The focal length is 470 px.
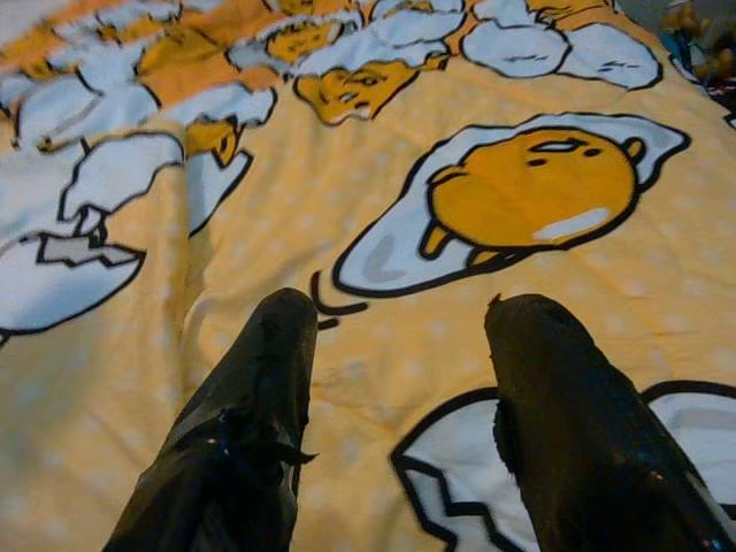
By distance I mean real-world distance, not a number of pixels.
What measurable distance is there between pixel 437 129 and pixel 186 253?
0.217m

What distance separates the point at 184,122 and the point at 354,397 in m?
0.357

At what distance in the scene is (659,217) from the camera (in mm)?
278

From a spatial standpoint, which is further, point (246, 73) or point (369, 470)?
point (246, 73)

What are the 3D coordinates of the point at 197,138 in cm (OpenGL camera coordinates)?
(-15.7, 12.1, -43.2)

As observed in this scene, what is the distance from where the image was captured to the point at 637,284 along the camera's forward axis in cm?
25.0

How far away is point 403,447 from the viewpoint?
22.8cm

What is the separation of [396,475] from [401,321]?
79 millimetres

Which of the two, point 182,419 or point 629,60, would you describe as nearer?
point 182,419

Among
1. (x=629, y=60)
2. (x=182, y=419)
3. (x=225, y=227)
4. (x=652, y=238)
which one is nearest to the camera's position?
(x=182, y=419)

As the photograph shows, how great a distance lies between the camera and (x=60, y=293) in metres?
0.309

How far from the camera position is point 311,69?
1.674 feet

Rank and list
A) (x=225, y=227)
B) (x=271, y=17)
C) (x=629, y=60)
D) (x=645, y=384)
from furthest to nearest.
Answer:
(x=271, y=17) > (x=629, y=60) > (x=225, y=227) > (x=645, y=384)

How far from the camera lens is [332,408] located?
239mm

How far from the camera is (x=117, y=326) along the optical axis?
0.926 feet

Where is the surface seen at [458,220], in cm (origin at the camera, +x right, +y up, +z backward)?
(5.9, 3.2, -30.2)

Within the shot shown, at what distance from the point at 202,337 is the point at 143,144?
0.219m

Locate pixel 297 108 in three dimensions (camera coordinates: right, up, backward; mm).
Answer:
(-66, 152, -441)

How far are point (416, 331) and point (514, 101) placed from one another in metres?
0.241

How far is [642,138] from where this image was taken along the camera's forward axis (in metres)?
0.331

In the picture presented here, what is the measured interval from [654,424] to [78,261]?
0.358 m

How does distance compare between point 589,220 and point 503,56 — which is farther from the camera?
point 503,56

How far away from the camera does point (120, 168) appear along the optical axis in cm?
38.7
